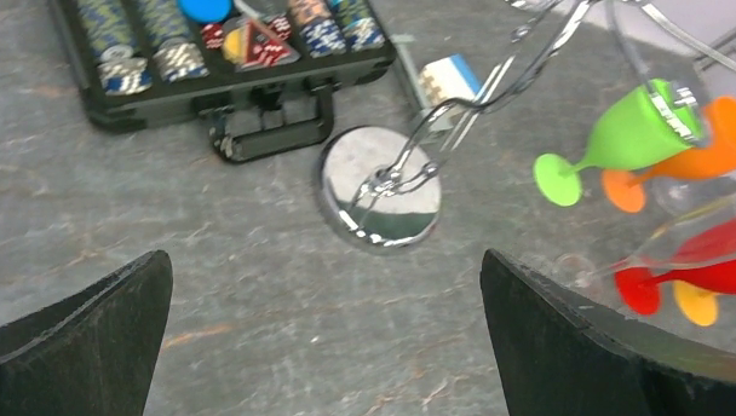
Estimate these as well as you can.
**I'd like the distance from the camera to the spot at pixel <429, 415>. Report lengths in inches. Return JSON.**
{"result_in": 19.5}

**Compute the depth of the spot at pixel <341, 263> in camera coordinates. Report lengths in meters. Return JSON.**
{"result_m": 0.518}

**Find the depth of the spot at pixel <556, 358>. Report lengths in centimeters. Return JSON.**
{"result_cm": 10.3}

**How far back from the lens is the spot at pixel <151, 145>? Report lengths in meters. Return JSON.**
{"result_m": 0.482}

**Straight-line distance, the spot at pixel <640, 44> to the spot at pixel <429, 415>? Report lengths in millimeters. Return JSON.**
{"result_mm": 767}

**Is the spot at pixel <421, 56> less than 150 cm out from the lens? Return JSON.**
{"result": true}

